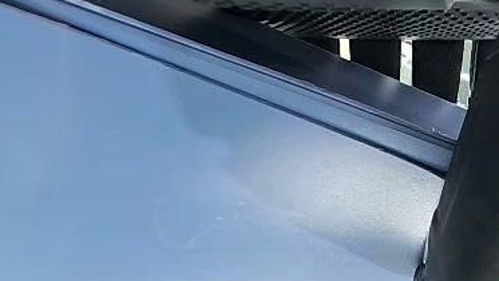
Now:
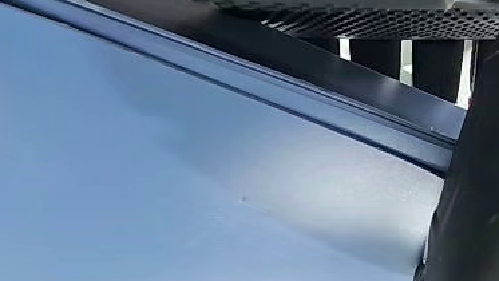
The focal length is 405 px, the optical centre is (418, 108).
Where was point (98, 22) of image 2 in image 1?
moved
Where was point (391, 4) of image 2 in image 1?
on the gripper
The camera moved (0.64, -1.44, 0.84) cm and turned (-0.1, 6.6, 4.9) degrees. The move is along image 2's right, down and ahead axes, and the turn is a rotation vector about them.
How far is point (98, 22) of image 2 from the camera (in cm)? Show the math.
Match in image 1: it moved, so can't triangulate
Depth: about 7.9 cm
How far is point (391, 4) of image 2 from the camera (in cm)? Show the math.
Match in image 1: it moves with the camera, so can't triangulate
Depth: about 6.3 cm
